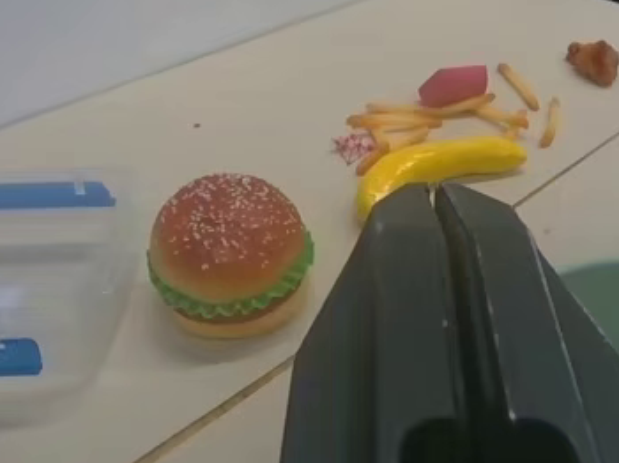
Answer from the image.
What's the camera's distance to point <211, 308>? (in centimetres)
I'd say 37.9 centimetres.
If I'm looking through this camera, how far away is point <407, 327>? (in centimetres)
I'd estimate 6.4 centimetres.
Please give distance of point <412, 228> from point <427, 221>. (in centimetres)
Roughly 0.3 centimetres in a straight line.
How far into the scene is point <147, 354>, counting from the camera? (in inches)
Roughly 15.0 inches from the viewpoint.
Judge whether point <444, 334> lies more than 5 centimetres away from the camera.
Yes
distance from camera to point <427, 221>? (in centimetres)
7.9 centimetres, roughly.
